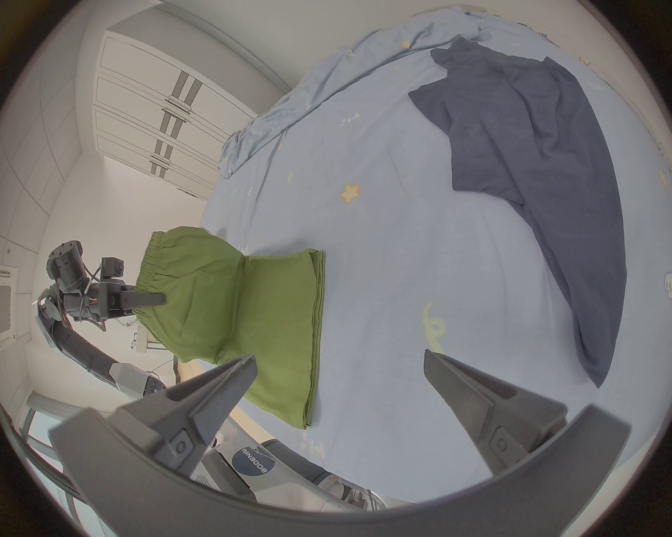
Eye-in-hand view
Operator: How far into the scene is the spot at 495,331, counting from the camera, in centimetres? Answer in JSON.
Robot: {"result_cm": 12.9}
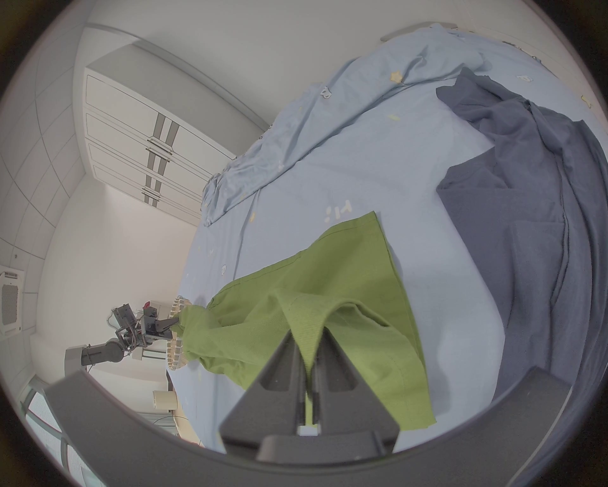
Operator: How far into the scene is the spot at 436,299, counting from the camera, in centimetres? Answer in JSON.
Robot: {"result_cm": 13.1}
